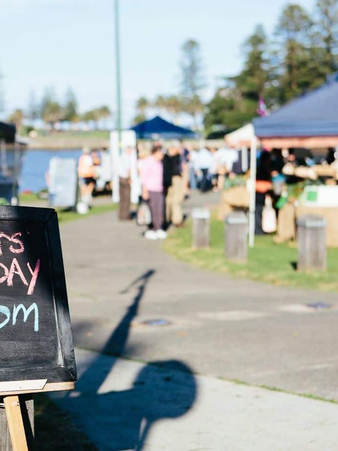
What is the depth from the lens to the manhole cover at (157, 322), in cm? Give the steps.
Edges: (139, 322), (171, 322)
Actual size parallel to the image plane: about 33.0 cm
Apparent size = 171 - 139 = 32 px
Focal length: about 830 px
Distance from the camera = focal length * actual size / apparent size = 830 * 33.0 / 32 = 855.9 cm
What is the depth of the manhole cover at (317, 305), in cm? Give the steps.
Edges: (306, 306), (332, 305)
Actual size parallel to the image plane: about 29.0 cm
Apparent size = sqrt((332 - 306)^2 + (306 - 305)^2) = 26 px
Distance from the camera = focal length * actual size / apparent size = 830 * 29.0 / 26 = 925.8 cm
